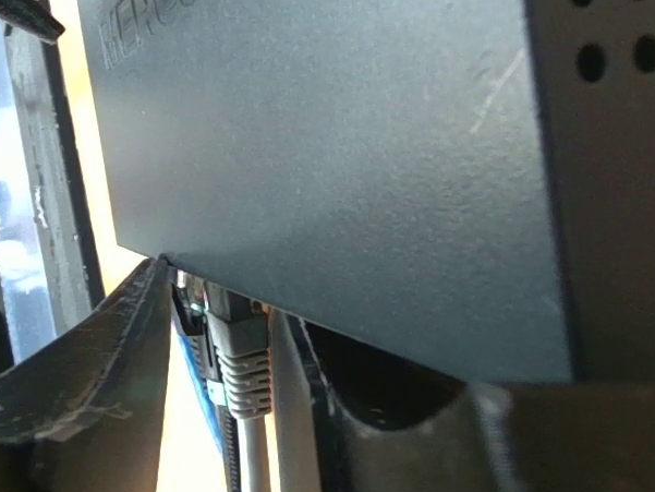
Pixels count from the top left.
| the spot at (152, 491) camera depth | 11.6 cm |
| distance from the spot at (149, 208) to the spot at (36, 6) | 4.6 cm |
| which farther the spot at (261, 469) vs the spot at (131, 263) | The spot at (131, 263) |
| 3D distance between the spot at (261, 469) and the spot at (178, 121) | 8.0 cm |
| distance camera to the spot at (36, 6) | 12.8 cm |
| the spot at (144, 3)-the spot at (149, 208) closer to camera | The spot at (144, 3) |
